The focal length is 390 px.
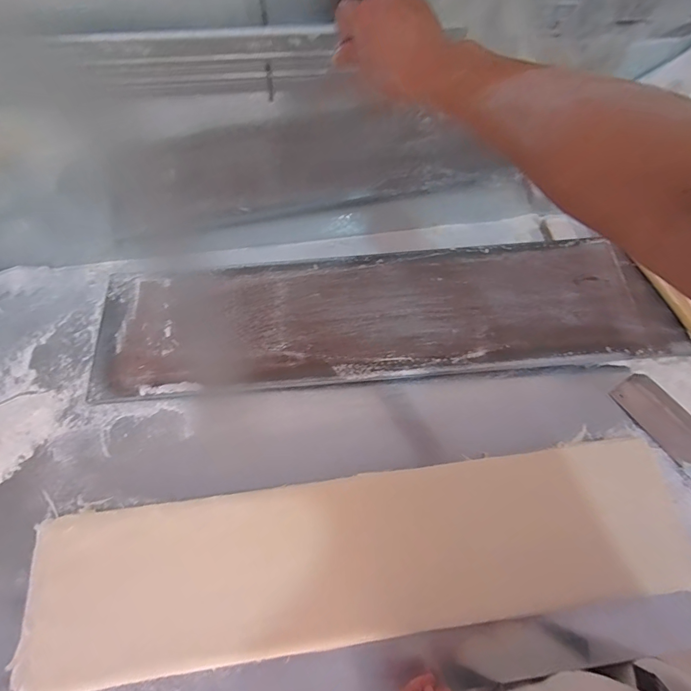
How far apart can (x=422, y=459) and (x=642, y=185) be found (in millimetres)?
1006

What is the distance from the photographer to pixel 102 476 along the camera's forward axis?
646 millimetres

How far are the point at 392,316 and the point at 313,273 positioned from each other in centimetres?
18.6

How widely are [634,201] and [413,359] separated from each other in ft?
1.546

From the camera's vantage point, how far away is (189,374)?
2.324 feet

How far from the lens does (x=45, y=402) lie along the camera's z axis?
690mm

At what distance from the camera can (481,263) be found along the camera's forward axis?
798mm

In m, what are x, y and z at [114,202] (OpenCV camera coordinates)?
(-0.523, -0.323, 0.867)

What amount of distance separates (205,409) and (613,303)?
2.640 feet

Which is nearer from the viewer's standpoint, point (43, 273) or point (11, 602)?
point (11, 602)

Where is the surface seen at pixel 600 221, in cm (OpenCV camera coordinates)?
(19.0, -9.3, 29.0)

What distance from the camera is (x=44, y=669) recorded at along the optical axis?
0.528 m

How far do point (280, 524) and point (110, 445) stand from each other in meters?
0.331

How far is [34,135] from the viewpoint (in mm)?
867

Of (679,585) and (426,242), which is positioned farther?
(426,242)

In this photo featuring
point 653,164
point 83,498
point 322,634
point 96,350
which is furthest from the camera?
point 96,350

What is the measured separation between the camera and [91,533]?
593mm

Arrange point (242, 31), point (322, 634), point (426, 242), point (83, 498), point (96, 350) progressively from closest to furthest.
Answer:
point (242, 31), point (322, 634), point (83, 498), point (96, 350), point (426, 242)

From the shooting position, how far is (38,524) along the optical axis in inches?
24.03

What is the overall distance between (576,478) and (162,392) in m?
0.729

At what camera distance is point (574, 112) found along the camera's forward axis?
0.285 metres

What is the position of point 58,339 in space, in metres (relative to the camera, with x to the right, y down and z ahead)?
(-0.566, -0.011, 0.752)
